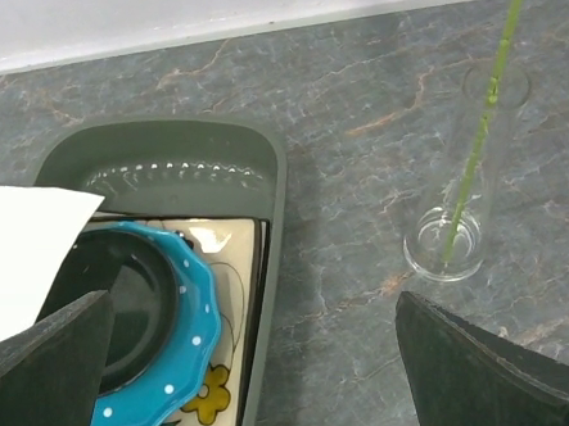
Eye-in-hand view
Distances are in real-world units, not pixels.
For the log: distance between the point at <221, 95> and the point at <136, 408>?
35.2 centimeters.
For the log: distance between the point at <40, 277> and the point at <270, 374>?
20.7 centimeters.
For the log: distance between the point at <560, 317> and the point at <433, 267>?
10.6 centimeters.
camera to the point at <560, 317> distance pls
41.1 centimeters.
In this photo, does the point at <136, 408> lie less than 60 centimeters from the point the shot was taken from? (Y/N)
Y.
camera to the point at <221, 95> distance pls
57.8 centimeters.
